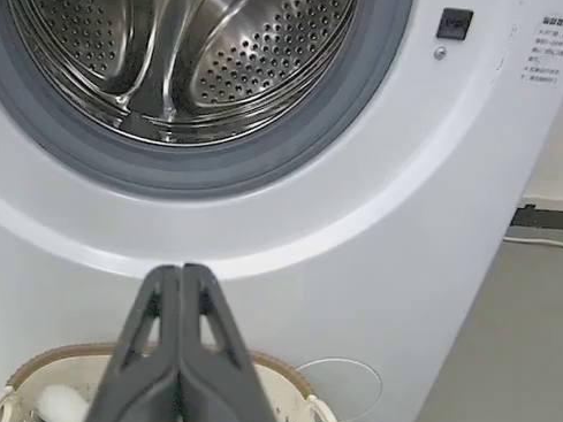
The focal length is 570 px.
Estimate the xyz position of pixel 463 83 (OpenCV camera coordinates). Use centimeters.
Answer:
(14.0, -9.9, 47.3)

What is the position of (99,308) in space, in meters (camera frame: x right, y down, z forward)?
(-0.180, 0.097, 0.532)

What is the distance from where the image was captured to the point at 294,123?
0.488 metres

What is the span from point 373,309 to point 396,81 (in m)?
0.222

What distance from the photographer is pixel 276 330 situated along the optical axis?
56.6cm

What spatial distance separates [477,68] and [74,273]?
385mm

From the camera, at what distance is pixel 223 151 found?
50.5 centimetres

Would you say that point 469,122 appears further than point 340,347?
No

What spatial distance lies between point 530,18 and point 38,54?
38.0 cm

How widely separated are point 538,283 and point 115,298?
0.795 meters

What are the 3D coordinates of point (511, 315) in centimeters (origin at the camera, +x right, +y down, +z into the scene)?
(36.6, 17.1, 95.6)

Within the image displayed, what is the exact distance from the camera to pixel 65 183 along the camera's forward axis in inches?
18.99

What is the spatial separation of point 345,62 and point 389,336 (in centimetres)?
28.0

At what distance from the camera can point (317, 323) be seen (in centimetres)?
56.6

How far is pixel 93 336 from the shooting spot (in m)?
0.550

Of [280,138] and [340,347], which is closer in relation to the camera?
[280,138]

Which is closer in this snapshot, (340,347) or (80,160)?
(80,160)

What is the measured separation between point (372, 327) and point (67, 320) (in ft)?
1.007

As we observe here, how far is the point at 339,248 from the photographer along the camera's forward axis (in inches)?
20.50

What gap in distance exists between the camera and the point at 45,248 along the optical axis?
1.614ft

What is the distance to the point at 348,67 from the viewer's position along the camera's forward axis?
1.522 ft
